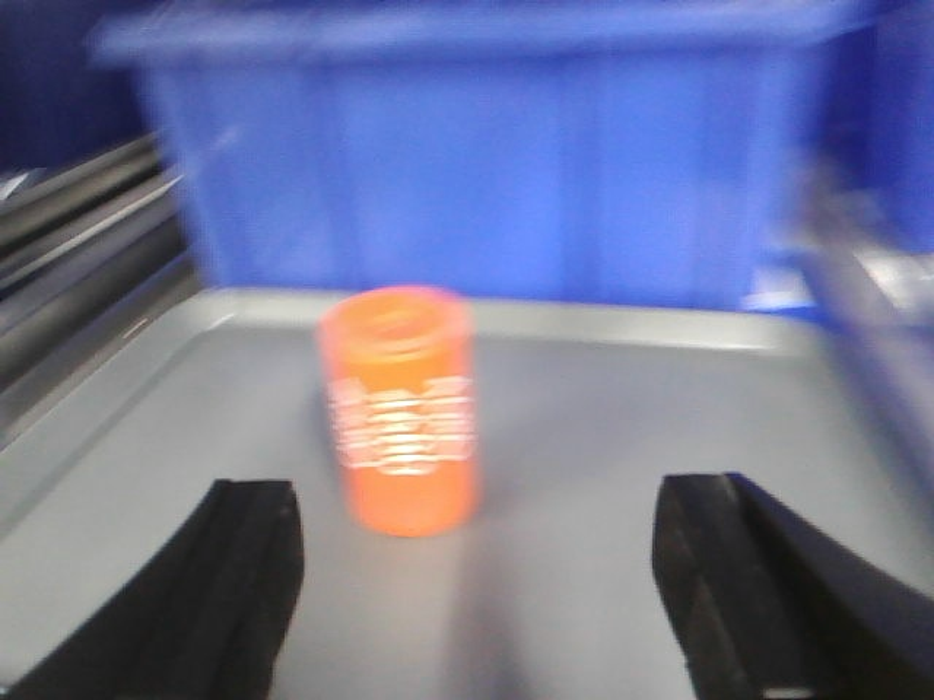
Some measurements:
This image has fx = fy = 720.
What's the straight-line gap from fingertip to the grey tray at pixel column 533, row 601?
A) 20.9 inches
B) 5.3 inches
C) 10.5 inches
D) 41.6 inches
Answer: B
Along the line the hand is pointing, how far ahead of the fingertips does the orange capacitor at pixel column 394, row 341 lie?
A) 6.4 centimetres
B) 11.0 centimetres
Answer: B
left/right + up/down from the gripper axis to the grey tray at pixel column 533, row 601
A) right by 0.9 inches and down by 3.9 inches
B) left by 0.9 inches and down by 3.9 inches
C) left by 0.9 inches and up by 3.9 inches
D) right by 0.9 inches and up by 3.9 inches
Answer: A
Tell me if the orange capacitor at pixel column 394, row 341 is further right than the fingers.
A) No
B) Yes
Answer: A
